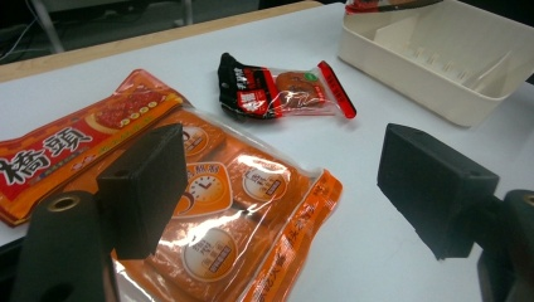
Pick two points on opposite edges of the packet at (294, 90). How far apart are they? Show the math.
Physical size ≈ 15.2 cm
Endpoints: (219, 84), (347, 95)
Size in pixels = √((347 - 219)² + (95 - 84)²) = 128 px
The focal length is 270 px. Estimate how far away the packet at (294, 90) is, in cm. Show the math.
Depth = focal length × physical size / size in pixels = 270 × 15.2 / 128 = 32.1 cm
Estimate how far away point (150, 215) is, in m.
0.076
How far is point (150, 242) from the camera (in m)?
0.075
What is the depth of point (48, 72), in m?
0.321
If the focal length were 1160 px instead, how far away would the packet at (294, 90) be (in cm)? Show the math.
Depth = focal length × physical size / size in pixels = 1160 × 15.2 / 128 = 137.8 cm
